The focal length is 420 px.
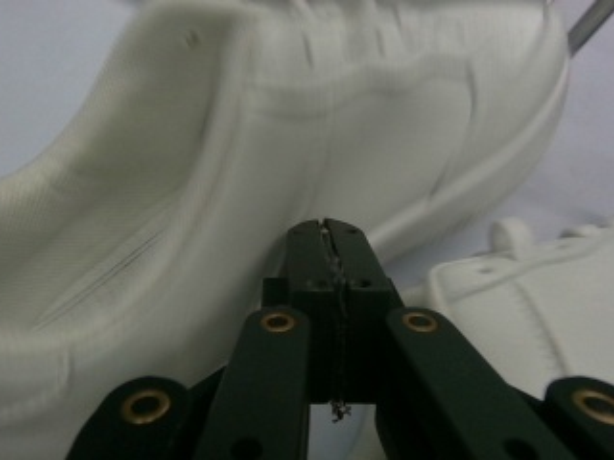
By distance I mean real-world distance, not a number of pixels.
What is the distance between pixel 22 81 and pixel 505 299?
0.26 metres

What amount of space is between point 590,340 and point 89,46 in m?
0.28

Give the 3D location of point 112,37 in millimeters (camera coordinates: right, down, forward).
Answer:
(-120, -119, 249)

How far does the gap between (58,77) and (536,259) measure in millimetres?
251

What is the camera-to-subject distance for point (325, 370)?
8.1 centimetres

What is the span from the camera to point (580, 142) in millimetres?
278

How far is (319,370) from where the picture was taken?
8.0 centimetres

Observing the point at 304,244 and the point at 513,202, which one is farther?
the point at 513,202

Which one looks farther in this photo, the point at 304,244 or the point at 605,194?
the point at 605,194

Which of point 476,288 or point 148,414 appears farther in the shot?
point 476,288

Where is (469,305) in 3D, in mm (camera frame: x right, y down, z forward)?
(46, 22, 121)

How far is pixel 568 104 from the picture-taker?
29.5cm

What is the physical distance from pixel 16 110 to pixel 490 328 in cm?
24.4

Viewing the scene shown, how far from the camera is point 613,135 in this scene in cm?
28.8

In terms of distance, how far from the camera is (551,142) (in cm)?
27.3

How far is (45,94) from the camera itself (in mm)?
220

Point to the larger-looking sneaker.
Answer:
(215,173)

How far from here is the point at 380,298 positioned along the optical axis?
8.0 cm
